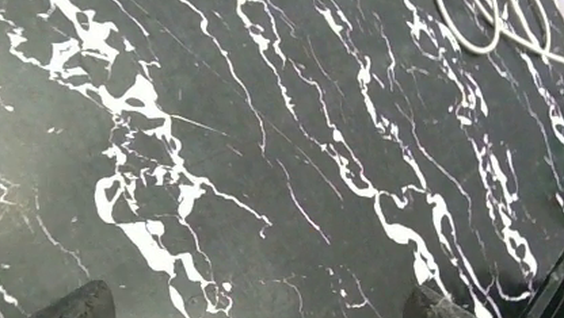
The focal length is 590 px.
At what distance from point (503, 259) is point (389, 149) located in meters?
0.124

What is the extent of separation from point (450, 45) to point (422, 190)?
139mm

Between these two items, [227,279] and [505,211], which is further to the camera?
[505,211]

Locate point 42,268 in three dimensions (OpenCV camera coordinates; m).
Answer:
(-0.093, 0.042, 0.221)

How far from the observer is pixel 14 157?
0.230m

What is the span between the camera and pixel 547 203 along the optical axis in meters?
0.478

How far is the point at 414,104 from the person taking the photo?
16.11 inches

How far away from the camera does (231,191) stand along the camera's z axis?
289mm

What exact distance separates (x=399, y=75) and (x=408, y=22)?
0.051 m

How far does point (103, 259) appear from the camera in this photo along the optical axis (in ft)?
0.779

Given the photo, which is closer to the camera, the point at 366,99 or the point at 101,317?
the point at 101,317

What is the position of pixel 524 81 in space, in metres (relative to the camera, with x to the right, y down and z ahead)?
(0.208, -0.065, 0.519)

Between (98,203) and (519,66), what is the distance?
1.340ft

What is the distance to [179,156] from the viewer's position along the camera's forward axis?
278 millimetres

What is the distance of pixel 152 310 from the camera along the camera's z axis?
242 millimetres

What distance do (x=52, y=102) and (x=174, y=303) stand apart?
10.0 cm

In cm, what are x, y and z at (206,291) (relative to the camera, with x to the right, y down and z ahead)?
(-3.4, 6.0, 26.2)

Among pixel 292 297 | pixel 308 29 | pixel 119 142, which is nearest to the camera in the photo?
pixel 119 142

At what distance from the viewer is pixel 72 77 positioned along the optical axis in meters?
0.258

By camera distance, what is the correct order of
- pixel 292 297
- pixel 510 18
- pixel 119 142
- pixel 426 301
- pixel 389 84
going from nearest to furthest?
pixel 426 301 → pixel 119 142 → pixel 292 297 → pixel 389 84 → pixel 510 18

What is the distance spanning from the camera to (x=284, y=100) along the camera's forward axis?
333mm

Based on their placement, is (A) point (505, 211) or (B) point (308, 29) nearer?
(B) point (308, 29)
